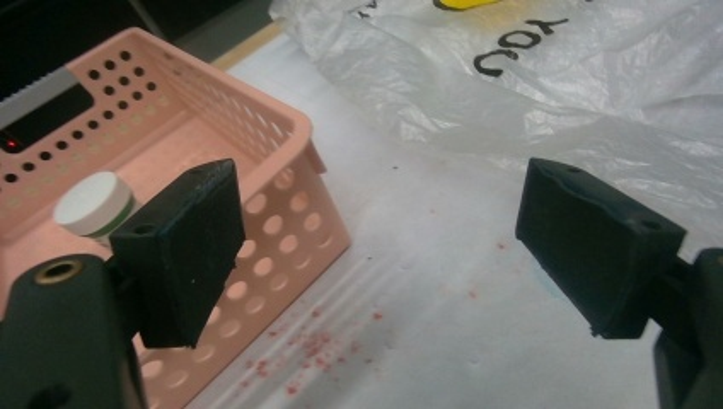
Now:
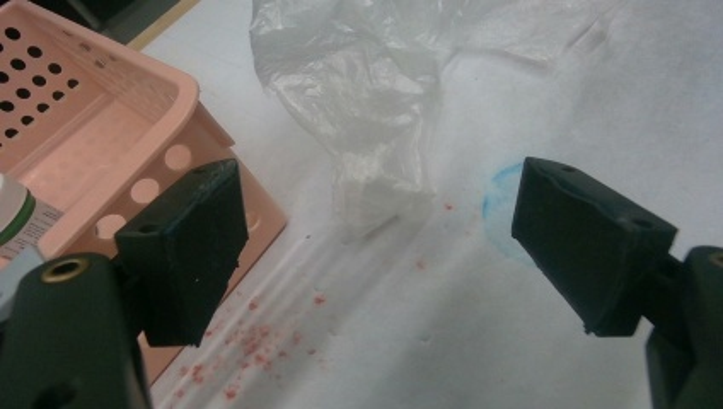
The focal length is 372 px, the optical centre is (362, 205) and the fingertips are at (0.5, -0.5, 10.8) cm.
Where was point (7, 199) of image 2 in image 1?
[115, 198]
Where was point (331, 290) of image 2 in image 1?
[389, 308]
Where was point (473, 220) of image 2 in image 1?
[524, 258]
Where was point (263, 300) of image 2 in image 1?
[325, 310]
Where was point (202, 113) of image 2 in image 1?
[310, 147]
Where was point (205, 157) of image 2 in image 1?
[302, 183]
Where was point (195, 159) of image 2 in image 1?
[294, 184]
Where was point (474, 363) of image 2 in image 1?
[520, 388]
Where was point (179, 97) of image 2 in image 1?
[295, 133]
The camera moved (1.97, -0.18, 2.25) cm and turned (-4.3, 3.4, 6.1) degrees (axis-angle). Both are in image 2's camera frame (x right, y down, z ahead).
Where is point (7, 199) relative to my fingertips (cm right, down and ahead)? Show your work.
In image 1: (115, 198)
Lens distortion: small
Without the rotation = (115, 198) rotated by (4.3, -3.4, -6.1) degrees = (81, 198)
Shift in x = 81 - 7 = 74 px
Pixels from centre = 81 - 362 = -281 px
Depth = (focal length * move right - pixels from centre * move ahead) / shift = (372 * 1.97 - (-281) * 2.25) / 74 = (732.84 - (-632.25)) / 74 = 1365.09 / 74 = 18.4 cm
Right of the camera = (x - centre x) * depth / focal length = (7 - 362) * 18.4 / 372 = -17.6 cm
Down from the camera = (y - centre y) * depth / focal length = (199 - 205) * 18.4 / 372 = -0.3 cm
Offset = (right, down, depth) - fingertips = (-17.6, -0.3, 18.4) - (0.5, -0.5, 10.8) = (-18.1, 0.2, 7.6) cm
Between the fingers? no
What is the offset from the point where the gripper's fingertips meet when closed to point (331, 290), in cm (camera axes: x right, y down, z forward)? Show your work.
In image 1: (389, 308)
Lens distortion: small
Without the rotation = (389, 308) rotated by (4.3, -3.4, -6.1) degrees = (376, 276)
Shift in x = 376 - 331 = 45 px
Pixels from centre = 376 - 362 = 14 px
Depth = (focal length * move right - pixels from centre * move ahead) / shift = (372 * 1.97 - 14 * 2.25) / 45 = (732.84 - 31.5) / 45 = 701.34 / 45 = 15.6 cm
Right of the camera = (x - centre x) * depth / focal length = (331 - 362) * 15.6 / 372 = -1.3 cm
Down from the camera = (y - centre y) * depth / focal length = (290 - 205) * 15.6 / 372 = 3.6 cm
Offset = (right, down, depth) - fingertips = (-1.3, 3.6, 15.6) - (0.5, -0.5, 10.8) = (-1.8, 4.1, 4.8) cm
Between the fingers? no
